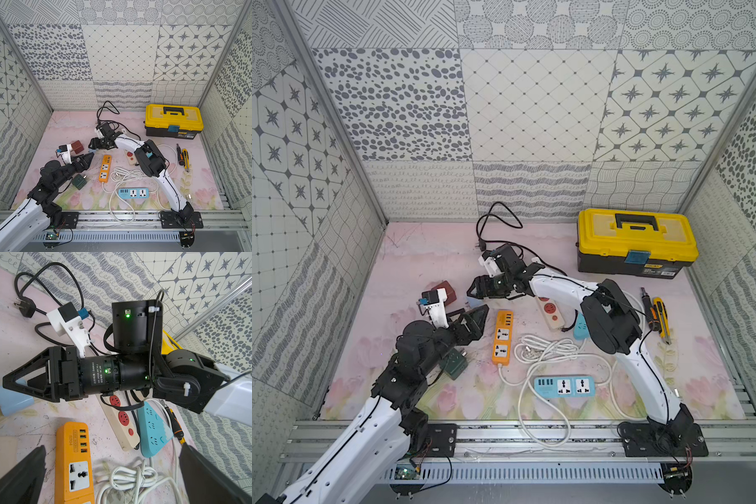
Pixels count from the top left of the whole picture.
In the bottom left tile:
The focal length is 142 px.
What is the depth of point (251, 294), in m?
0.668
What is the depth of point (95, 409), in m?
0.351
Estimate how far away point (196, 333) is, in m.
0.817
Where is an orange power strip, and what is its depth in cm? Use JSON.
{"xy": [74, 459], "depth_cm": 22.6}
